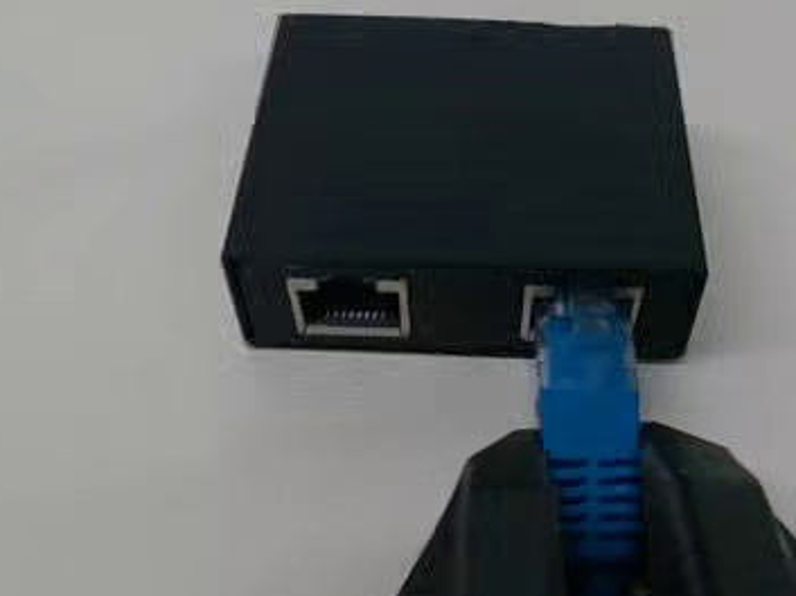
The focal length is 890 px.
Input: Determine the physical width of the small black box at pixel [449, 172]. Tell me briefly.
Output: Maybe 0.057m.
